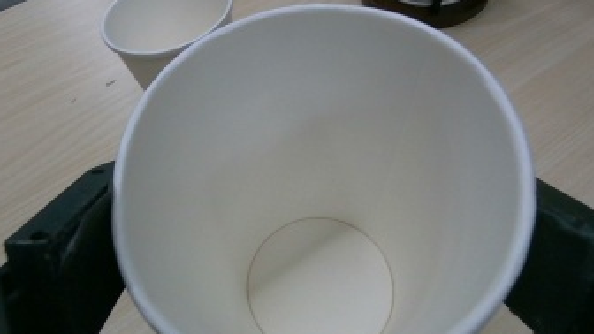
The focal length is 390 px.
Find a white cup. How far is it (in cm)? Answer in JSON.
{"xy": [324, 181], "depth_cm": 14.3}
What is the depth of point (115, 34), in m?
0.22
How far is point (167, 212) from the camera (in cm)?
9.0
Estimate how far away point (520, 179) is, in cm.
6.4
